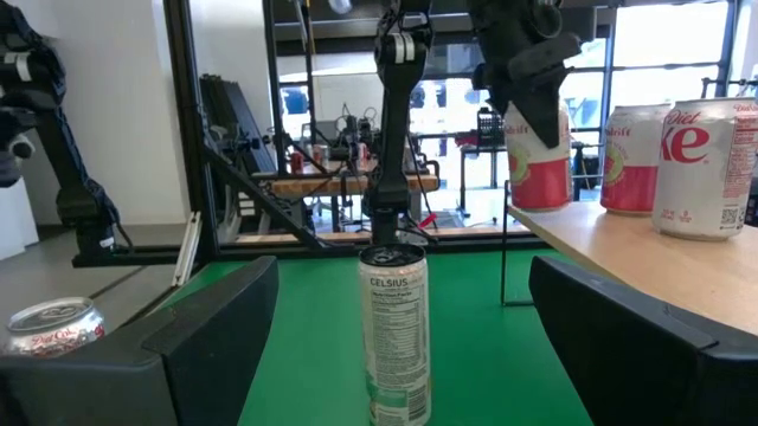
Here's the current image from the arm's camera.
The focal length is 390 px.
Tell me whether the silver Diet Coke can at x=56, y=326 sits left of the fingers. Write 1 for yes and 0 for no.
Answer: 1
Tell me which way, left or right, the TCP should go for the pink-labelled can at x=538, y=163.
Answer: right
Distance from the end of the fingers to the tall white can at x=393, y=262, please. Roughly is fine.
Answer: 166 mm
right shift needed to reach the red-and-white can at x=708, y=140? Write 1 for yes and 0 for no.
Answer: 1
